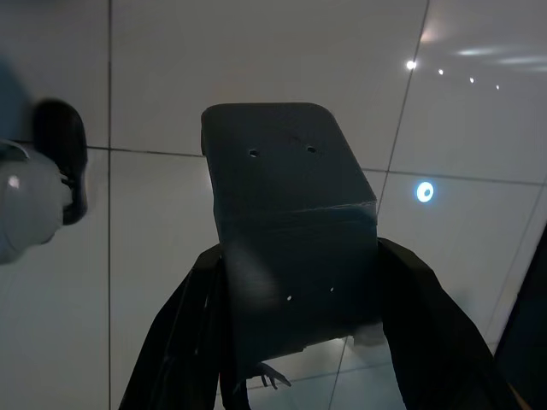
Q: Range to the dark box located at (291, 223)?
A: Approx. 8.7 cm
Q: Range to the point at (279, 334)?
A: Approx. 9.2 cm
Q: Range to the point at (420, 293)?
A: Approx. 7.7 cm
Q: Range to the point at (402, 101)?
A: Approx. 70.8 cm
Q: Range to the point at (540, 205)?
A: Approx. 92.8 cm
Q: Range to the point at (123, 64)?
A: Approx. 51.0 cm
